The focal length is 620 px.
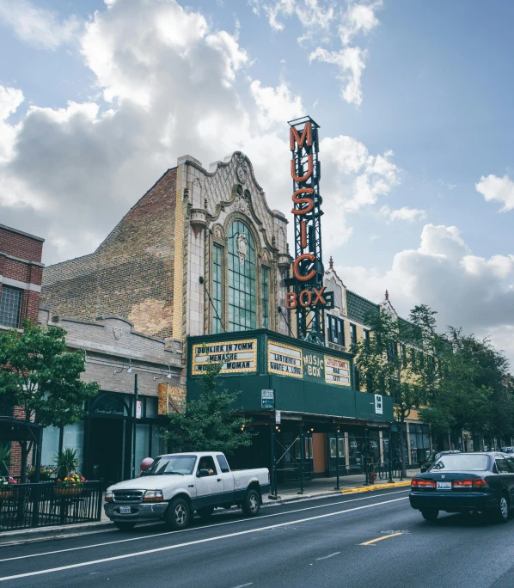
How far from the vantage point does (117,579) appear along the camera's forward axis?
29.0ft

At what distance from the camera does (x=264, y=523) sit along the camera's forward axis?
50.8ft

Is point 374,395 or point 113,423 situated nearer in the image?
point 113,423

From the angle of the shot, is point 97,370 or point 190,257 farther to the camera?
point 190,257

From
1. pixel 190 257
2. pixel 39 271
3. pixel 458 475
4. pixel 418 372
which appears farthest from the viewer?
pixel 418 372

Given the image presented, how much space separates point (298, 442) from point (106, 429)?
1582cm

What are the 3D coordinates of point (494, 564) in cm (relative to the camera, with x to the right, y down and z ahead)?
(362, 412, 940)

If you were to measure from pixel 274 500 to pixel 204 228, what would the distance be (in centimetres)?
1417

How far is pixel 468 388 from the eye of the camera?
148 feet

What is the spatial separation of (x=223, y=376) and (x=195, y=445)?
202 inches

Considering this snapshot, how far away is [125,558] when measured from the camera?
10.7 metres

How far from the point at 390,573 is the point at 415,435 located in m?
47.0

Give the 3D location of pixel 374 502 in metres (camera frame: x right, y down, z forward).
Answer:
(4.02, 7.15, 21.14)

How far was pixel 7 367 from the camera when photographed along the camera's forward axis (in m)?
17.6

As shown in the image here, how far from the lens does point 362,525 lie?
47.9ft

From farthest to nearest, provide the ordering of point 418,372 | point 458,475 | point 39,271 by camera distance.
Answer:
point 418,372, point 39,271, point 458,475

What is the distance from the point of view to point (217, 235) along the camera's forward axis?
105 ft

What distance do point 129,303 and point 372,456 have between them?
49.2 feet

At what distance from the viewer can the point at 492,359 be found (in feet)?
185

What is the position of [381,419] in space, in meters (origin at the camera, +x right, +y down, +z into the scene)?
(6.76, 6.86, 33.56)

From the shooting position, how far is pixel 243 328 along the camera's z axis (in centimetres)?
3344

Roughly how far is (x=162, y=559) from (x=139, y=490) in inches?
151
